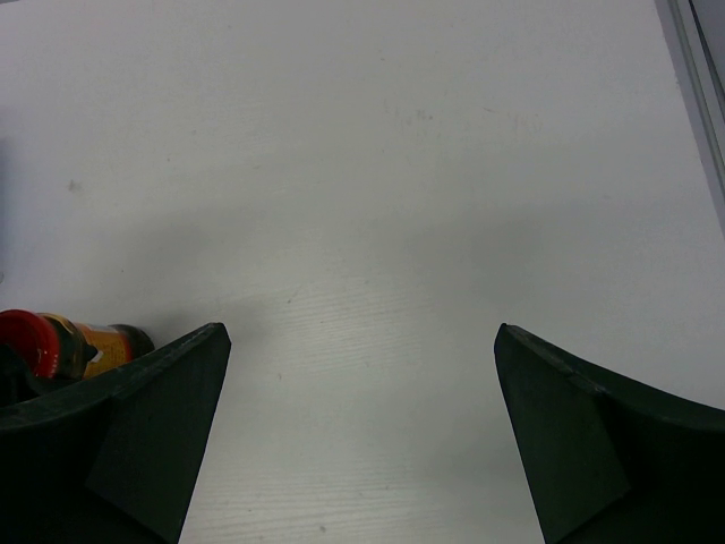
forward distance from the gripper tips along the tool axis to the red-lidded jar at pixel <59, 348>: 7.0 cm
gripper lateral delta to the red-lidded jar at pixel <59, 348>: 19.9 cm to the left
